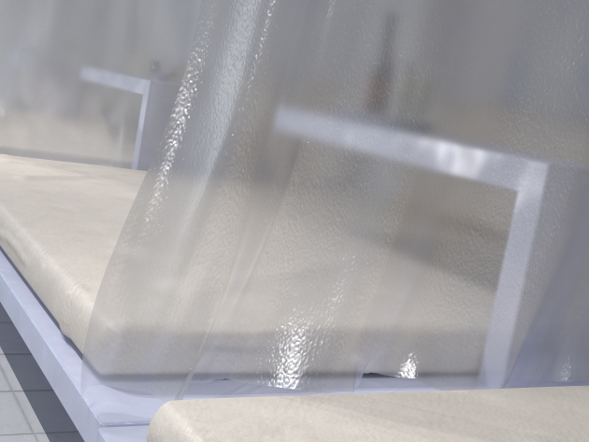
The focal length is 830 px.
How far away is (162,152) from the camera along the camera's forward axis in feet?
3.84

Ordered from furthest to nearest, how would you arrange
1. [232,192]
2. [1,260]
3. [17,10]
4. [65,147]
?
[65,147], [17,10], [1,260], [232,192]

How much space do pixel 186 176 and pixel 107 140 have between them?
88.5 inches

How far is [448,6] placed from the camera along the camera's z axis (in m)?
1.25

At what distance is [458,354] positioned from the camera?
4.72ft

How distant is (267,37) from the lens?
110cm

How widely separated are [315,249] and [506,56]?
467 mm

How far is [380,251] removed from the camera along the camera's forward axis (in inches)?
50.2

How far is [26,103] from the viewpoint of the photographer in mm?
3134

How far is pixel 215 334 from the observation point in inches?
47.6

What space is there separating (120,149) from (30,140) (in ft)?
1.14

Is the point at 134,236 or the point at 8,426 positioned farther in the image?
the point at 8,426

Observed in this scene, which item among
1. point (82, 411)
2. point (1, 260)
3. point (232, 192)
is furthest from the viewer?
point (1, 260)

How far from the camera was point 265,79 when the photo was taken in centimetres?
111

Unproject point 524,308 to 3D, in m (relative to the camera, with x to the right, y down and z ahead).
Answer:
(0.40, 0.15, 1.45)

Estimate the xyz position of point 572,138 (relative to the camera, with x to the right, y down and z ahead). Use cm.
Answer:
(47, -14, 142)

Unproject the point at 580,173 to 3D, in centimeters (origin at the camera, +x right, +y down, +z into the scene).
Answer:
(49, -8, 143)

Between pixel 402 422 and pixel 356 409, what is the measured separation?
62 millimetres

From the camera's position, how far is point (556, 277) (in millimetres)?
1476

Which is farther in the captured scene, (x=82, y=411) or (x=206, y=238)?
(x=82, y=411)

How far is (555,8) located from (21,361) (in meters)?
1.54

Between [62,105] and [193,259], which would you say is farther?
[62,105]

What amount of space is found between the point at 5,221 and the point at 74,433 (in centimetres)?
52
